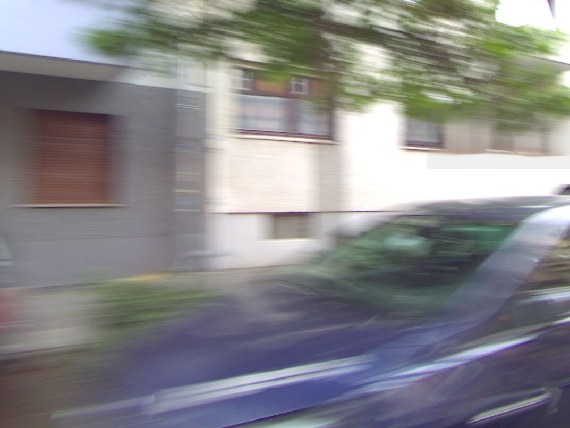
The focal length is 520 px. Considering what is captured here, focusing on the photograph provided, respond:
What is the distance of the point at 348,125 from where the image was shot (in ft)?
32.1

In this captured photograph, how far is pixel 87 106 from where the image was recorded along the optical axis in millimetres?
7323

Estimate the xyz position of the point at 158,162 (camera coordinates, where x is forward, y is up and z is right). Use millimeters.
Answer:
(7920, 758, -1927)

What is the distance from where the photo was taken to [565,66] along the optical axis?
1247 centimetres

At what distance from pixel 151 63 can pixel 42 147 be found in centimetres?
194

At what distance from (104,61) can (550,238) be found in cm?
545

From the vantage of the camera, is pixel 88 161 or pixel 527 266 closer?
pixel 527 266

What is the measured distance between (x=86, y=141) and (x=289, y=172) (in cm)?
341

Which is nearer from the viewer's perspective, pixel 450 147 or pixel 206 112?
pixel 206 112

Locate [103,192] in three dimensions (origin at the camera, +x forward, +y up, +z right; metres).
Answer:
(7.65, 0.31, -2.67)

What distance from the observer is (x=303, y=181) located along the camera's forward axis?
9280 millimetres

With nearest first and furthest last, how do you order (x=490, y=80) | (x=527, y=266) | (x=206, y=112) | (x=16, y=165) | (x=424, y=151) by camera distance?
(x=527, y=266), (x=490, y=80), (x=16, y=165), (x=206, y=112), (x=424, y=151)

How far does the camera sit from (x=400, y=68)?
595 centimetres

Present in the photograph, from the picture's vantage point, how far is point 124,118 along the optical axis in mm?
7630

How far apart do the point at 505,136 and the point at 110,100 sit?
928 cm

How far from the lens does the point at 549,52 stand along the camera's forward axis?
5336mm

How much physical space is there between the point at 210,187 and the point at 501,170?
7.27 metres

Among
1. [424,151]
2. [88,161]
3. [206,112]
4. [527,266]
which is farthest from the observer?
[424,151]

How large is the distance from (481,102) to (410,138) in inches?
197

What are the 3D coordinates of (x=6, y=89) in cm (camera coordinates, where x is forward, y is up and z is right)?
(679, 158, -369)

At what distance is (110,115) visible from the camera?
7.59m

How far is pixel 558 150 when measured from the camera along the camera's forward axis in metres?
13.2

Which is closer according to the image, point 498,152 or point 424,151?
point 424,151
